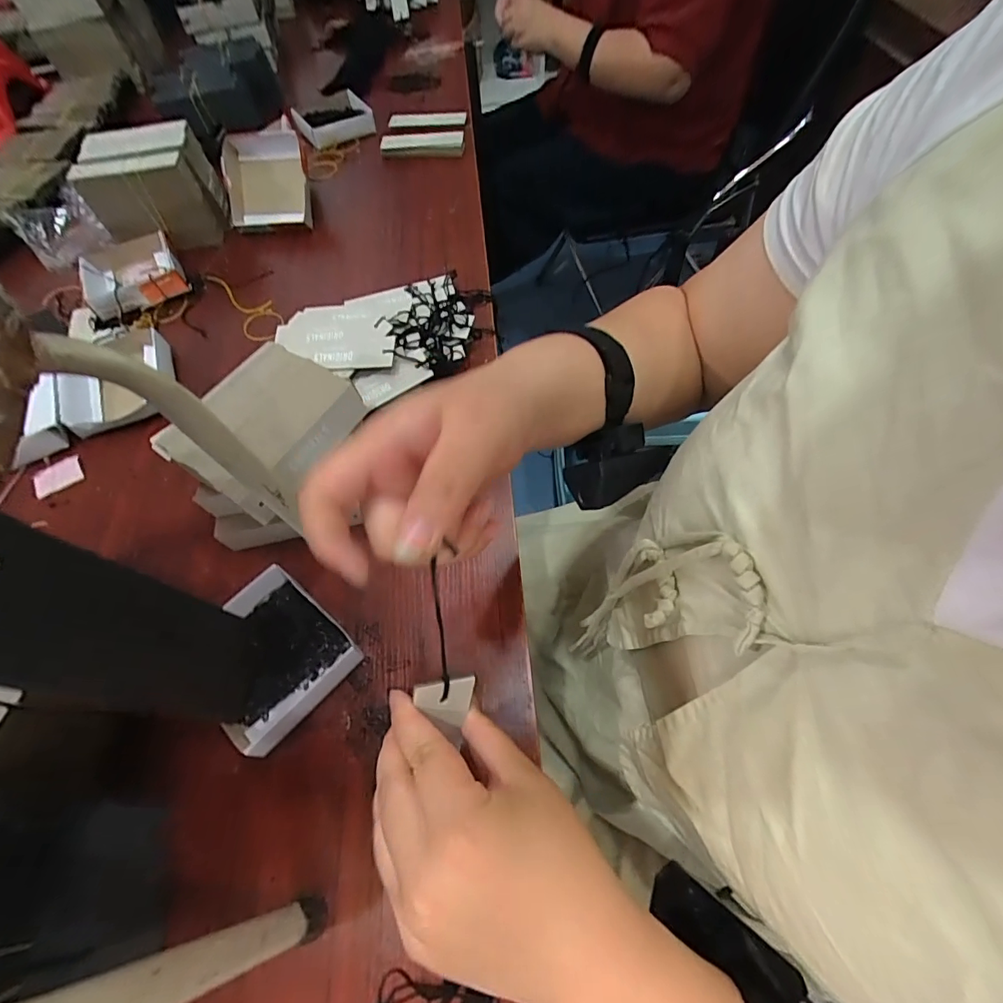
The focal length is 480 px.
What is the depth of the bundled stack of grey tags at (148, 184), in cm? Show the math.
Edge pixels: (68, 180), (221, 181)
Physical span ≈ 20.5 cm
Span in pixels = √((221 − 68)² + (181 − 180)²) = 153 px
Depth = focal length × physical span ÷ span in pixels = 480 × 20.5 ÷ 153 = 64.3 cm
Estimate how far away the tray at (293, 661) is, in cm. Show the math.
Edge pixels: (224, 731), (336, 620)
Physical span ≈ 12.3 cm
Span in pixels = √((336 − 224)² + (731 − 620)²) = 158 px
Depth = focal length × physical span ÷ span in pixels = 480 × 12.3 ÷ 158 = 37.4 cm
